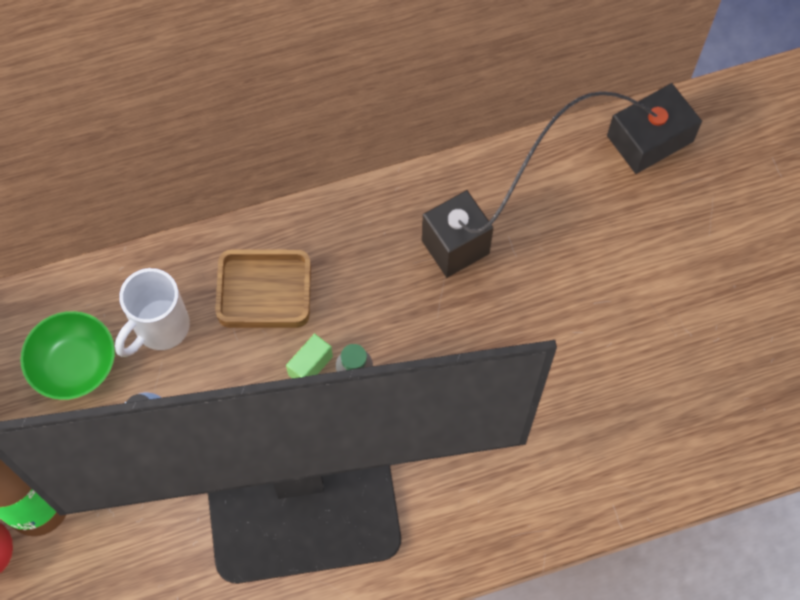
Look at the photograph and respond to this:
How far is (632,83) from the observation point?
7.857 ft

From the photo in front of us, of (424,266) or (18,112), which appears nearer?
(424,266)

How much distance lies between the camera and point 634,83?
2.397 metres

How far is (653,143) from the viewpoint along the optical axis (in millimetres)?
1706

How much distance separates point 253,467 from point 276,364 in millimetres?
272

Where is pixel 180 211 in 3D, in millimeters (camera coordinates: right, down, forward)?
(-377, -152, 2293)

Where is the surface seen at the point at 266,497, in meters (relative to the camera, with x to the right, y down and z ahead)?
(-0.158, 0.234, 1.585)

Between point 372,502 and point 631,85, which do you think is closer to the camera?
point 372,502

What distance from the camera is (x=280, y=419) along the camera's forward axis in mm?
1263

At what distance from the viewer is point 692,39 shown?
7.596ft

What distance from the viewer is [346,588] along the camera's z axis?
5.100 feet

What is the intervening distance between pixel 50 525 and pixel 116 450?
0.341 metres

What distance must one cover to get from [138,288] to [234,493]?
10.87 inches

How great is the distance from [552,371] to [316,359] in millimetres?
293

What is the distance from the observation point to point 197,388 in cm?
164.6

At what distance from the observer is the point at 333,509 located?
1.579 m

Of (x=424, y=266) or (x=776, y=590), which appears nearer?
(x=424, y=266)
